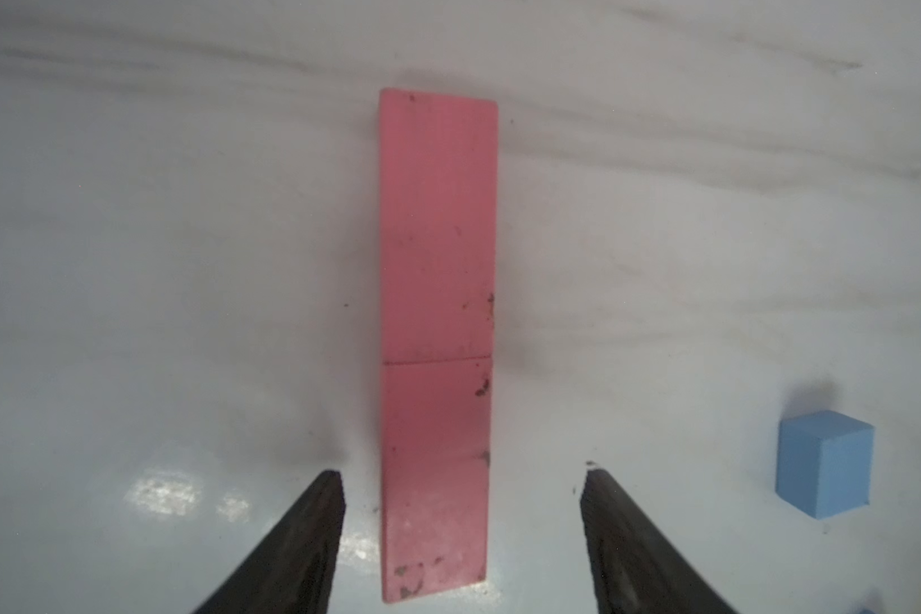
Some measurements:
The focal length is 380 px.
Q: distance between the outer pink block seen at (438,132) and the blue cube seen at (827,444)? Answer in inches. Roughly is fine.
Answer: 7 inches
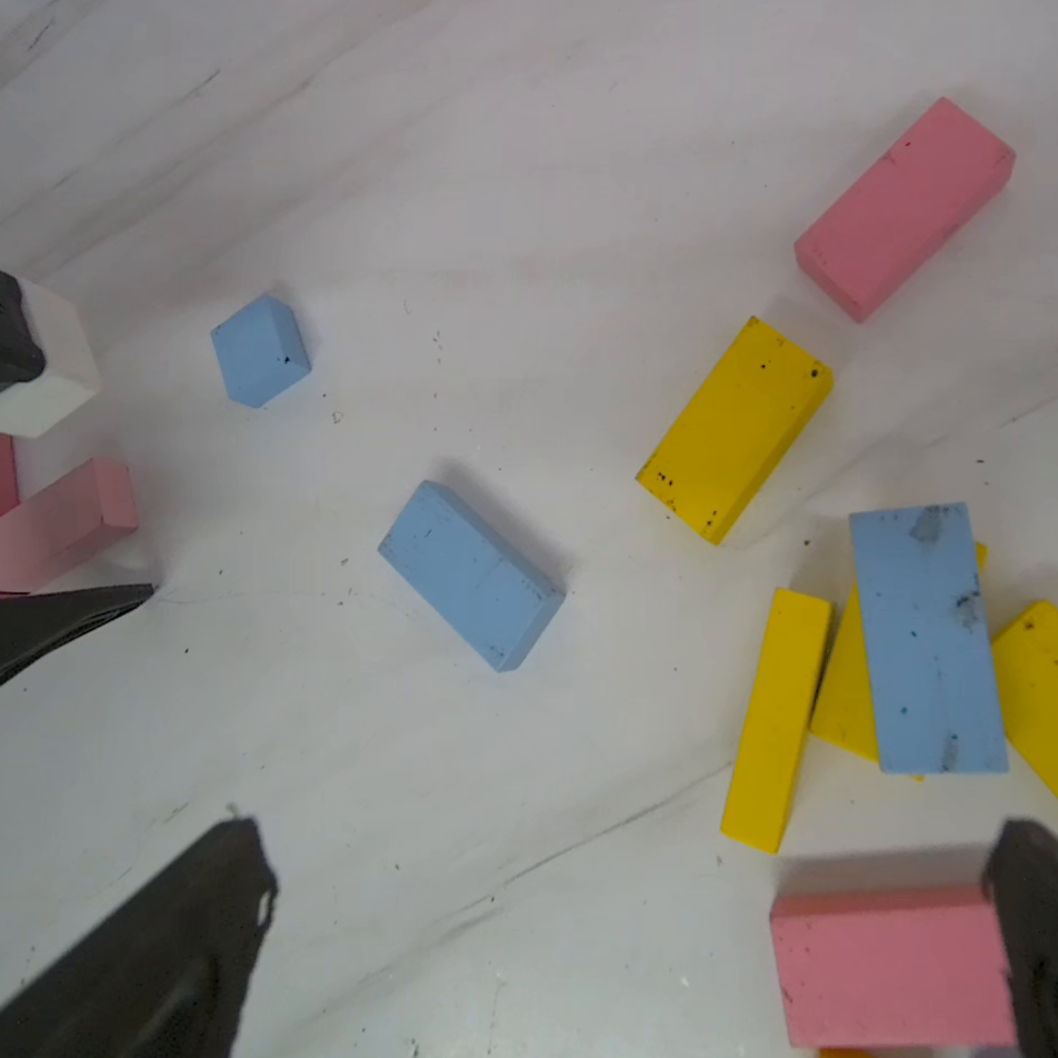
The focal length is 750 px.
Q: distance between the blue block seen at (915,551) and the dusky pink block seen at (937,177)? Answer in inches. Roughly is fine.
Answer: 4 inches
